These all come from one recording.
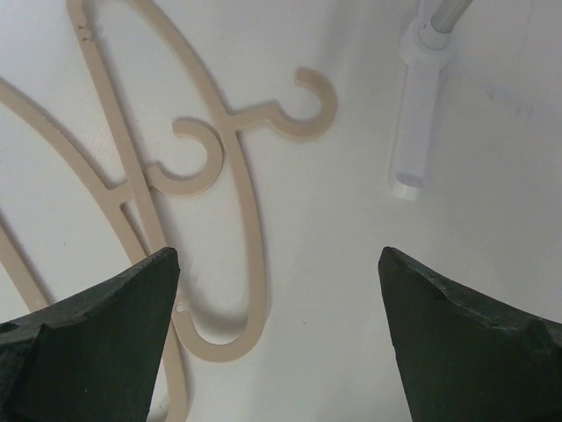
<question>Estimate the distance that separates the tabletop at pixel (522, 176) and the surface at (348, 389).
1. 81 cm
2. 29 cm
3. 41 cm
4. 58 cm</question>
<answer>2</answer>
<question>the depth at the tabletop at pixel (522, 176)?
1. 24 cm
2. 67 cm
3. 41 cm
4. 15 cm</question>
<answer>3</answer>
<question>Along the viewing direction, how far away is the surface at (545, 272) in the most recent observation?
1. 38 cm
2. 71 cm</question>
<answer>1</answer>
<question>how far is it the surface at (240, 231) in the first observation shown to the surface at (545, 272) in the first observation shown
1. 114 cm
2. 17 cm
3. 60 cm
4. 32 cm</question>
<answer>4</answer>
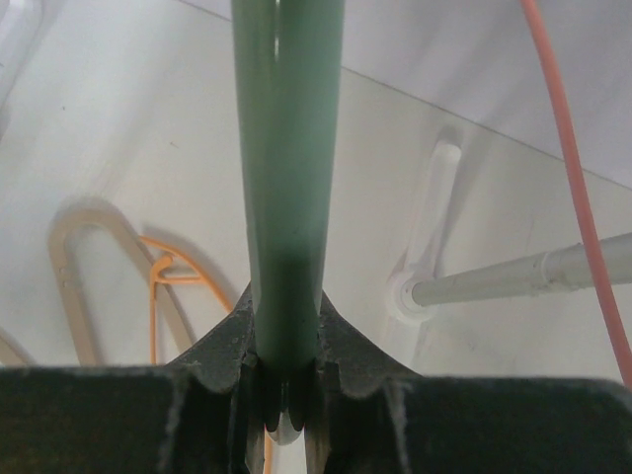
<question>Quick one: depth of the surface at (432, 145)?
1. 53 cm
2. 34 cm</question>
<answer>1</answer>
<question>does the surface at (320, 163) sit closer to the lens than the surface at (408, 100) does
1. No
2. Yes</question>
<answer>2</answer>
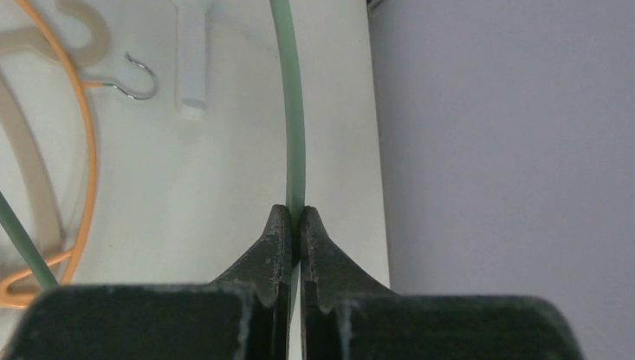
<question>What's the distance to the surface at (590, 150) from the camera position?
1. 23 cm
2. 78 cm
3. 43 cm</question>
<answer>3</answer>
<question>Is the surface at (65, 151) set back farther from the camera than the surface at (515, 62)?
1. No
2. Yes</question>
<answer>1</answer>
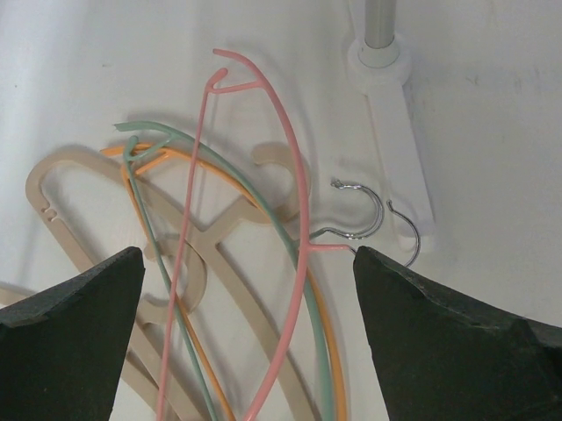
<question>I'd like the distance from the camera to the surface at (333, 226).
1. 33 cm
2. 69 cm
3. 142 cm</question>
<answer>1</answer>
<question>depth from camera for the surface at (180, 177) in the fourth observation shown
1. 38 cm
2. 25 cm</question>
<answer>1</answer>
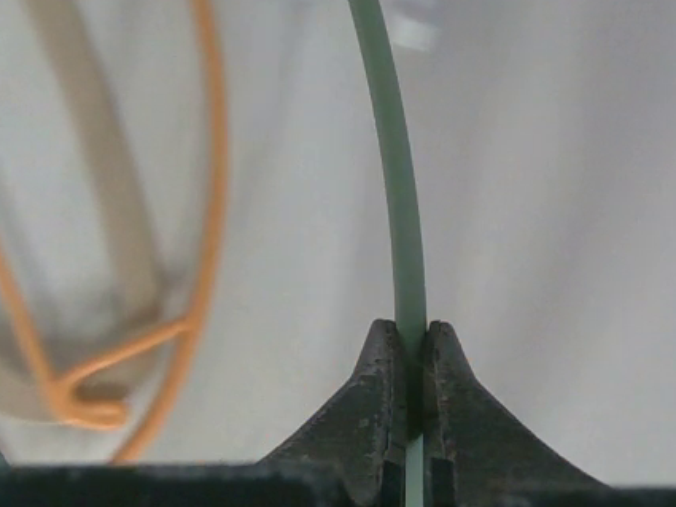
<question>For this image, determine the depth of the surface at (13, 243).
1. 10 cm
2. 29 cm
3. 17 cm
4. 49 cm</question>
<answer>2</answer>
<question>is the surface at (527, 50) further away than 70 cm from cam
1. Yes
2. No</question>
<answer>2</answer>
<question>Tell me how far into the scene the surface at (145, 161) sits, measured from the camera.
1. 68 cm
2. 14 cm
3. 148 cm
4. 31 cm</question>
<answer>4</answer>
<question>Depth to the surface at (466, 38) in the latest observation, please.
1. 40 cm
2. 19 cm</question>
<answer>1</answer>
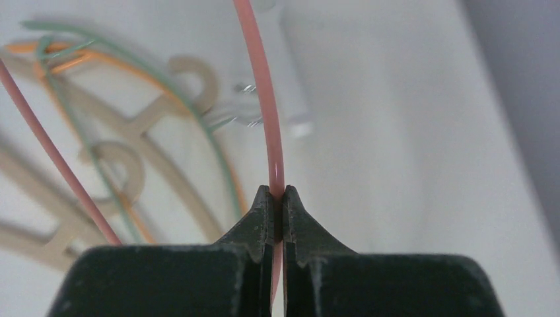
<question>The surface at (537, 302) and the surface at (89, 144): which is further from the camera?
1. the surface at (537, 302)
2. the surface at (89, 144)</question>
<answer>1</answer>
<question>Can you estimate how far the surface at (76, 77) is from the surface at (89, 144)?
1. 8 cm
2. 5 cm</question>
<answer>1</answer>
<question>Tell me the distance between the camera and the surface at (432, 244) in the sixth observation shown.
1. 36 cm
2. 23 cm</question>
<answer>1</answer>
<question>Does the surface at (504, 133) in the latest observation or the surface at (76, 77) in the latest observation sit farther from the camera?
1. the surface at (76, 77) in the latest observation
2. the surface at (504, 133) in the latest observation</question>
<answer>2</answer>
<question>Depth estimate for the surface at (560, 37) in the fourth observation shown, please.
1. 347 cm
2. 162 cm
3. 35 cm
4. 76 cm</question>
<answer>3</answer>
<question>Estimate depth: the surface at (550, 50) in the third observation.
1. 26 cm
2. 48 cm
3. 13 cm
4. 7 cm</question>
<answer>2</answer>
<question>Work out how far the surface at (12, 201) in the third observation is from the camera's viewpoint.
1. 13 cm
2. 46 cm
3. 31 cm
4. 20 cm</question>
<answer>3</answer>
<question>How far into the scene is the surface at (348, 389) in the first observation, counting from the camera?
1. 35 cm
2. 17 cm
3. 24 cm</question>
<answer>1</answer>
